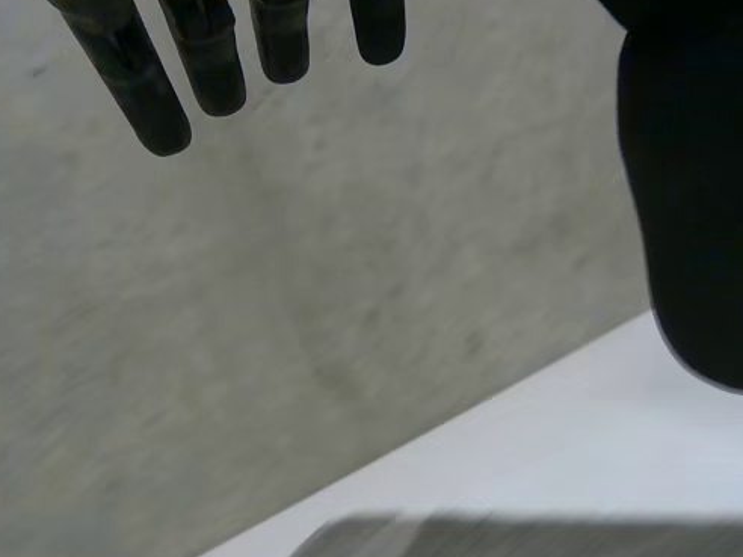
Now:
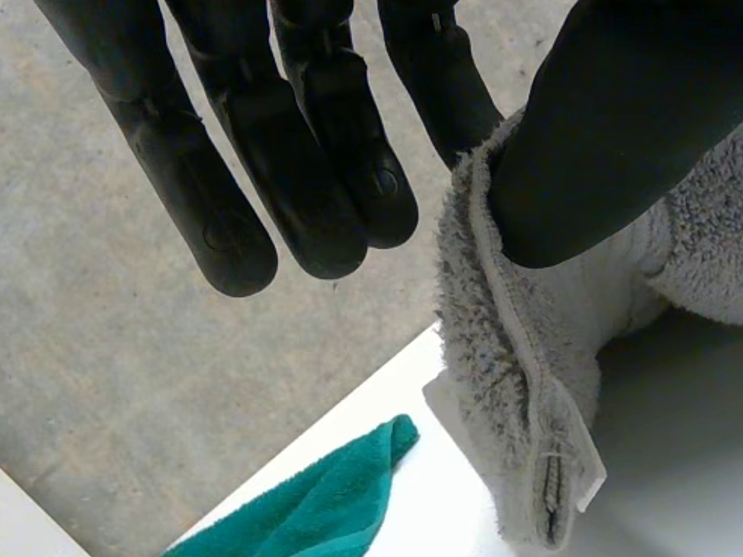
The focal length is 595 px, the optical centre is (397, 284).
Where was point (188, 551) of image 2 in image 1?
out of view
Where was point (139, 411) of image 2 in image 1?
out of view
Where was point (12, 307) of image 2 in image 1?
out of view
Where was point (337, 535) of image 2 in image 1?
out of view
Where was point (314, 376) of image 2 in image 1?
out of view
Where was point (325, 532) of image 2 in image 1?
out of view
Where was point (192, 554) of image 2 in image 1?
out of view
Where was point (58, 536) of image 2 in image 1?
out of view
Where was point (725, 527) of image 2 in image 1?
out of view
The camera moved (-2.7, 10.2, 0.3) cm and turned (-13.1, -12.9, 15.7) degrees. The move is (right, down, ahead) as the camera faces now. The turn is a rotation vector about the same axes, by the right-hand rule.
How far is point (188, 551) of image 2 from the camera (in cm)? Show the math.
Same point in image 1: out of view, so can't triangulate
Depth by eye: about 37.6 cm
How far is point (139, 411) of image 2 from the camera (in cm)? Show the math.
Same point in image 1: out of view, so can't triangulate
Depth by eye: about 59.2 cm
